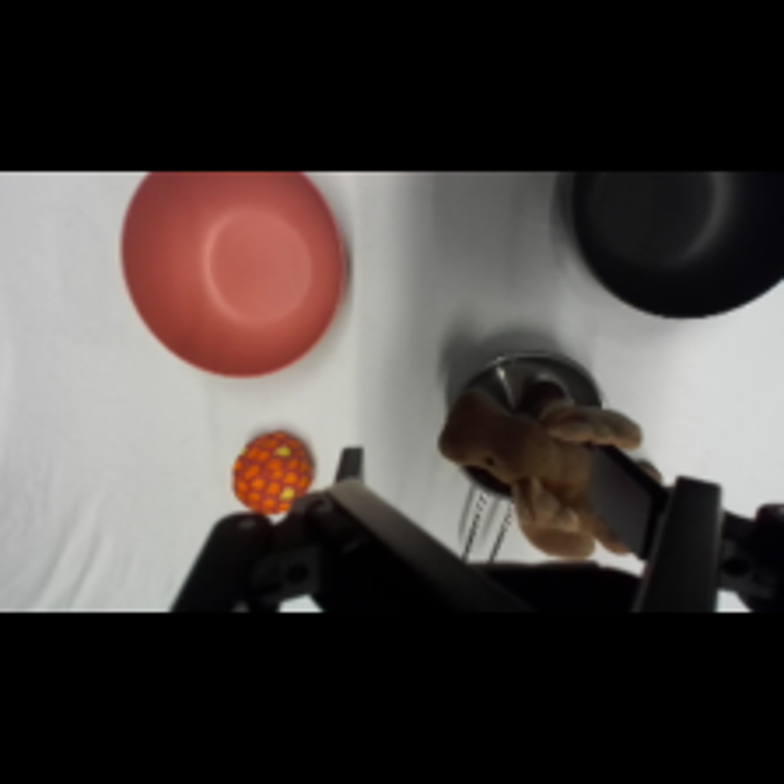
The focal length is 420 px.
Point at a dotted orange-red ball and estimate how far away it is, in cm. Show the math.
Position in the image: (274, 474)
Endpoints: (243, 502), (302, 442)
Size in pixels = √((302 - 243)² + (502 - 442)²) = 84 px
True size ≈ 7.4 cm
Distance = focal length × true size / size in pixels = 420 × 7.4 / 84 = 37.0 cm
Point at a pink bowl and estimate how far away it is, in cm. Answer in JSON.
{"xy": [232, 267], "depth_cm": 37.9}
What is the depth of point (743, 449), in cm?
40.1
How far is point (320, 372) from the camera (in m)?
0.403
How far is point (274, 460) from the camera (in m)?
0.378
